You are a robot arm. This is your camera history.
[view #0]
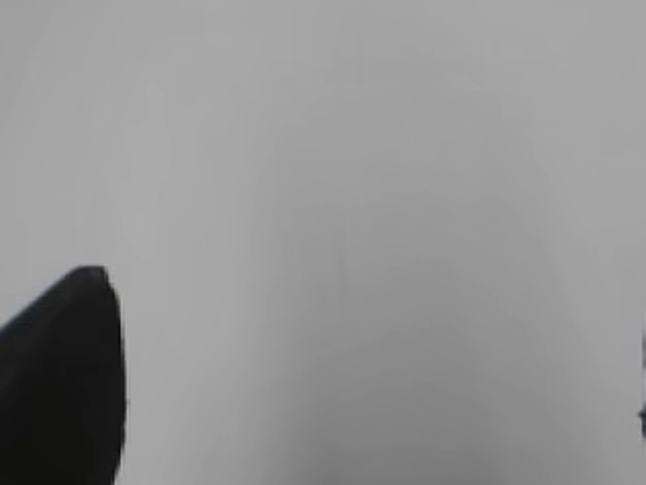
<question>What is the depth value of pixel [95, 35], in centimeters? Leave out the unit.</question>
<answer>42.6</answer>
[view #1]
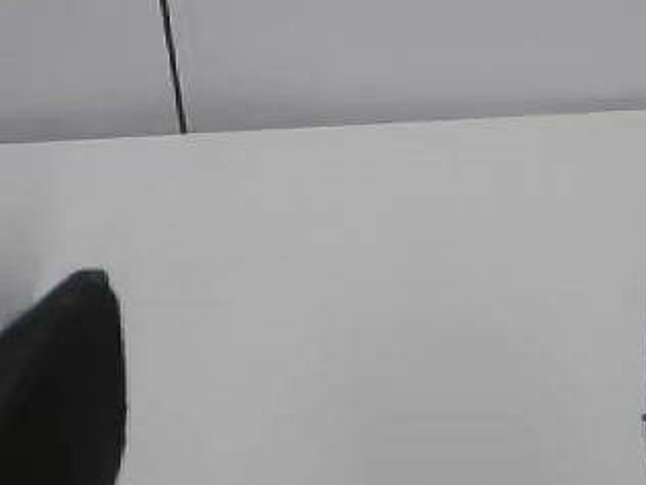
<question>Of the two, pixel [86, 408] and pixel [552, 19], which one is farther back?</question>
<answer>pixel [552, 19]</answer>
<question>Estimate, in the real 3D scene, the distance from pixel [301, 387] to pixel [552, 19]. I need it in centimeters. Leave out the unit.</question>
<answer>30.1</answer>
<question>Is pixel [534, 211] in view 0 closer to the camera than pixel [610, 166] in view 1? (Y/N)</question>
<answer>Y</answer>
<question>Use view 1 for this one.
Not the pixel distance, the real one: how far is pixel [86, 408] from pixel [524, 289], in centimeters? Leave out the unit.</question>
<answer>44.4</answer>
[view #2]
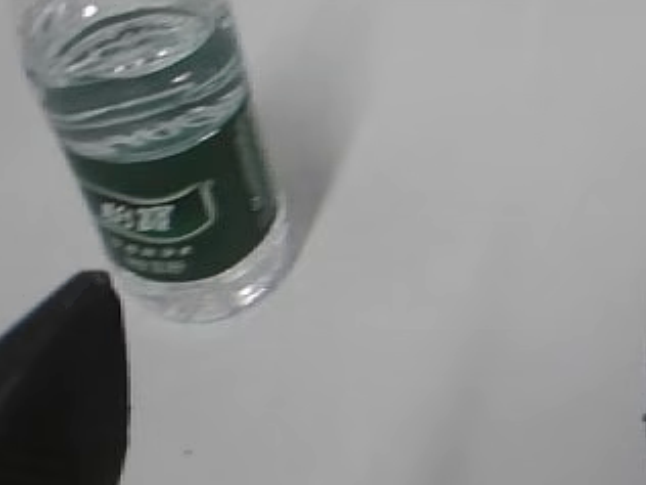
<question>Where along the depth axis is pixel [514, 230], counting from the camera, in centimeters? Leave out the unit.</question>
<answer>35.3</answer>
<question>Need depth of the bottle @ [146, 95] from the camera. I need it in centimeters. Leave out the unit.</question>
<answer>26.8</answer>
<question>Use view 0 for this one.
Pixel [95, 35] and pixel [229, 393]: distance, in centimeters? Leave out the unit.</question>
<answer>17.0</answer>
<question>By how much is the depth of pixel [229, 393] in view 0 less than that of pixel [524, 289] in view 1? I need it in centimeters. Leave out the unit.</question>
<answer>18.2</answer>
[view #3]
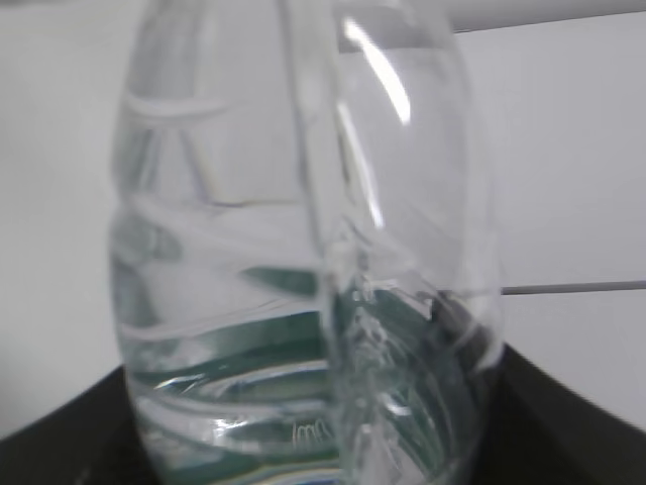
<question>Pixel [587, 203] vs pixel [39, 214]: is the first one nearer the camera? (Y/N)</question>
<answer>N</answer>
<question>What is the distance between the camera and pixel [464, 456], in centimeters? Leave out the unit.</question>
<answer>9.7</answer>
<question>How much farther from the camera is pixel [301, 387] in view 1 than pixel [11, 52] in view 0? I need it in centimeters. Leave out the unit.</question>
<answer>7.3</answer>
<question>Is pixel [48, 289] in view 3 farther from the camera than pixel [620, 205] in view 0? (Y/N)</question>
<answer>N</answer>
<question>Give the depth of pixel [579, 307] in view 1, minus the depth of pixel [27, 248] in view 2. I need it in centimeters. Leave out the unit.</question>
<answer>14.7</answer>
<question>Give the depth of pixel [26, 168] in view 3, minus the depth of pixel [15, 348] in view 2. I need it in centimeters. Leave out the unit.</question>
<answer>15.9</answer>
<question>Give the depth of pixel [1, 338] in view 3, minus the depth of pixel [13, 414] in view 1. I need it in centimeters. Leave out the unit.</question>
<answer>13.9</answer>
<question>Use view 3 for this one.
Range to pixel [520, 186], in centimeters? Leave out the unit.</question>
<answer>31.0</answer>
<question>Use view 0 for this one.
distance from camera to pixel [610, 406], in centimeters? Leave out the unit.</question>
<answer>34.8</answer>
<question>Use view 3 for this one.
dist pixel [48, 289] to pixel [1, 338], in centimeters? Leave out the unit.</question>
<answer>4.0</answer>
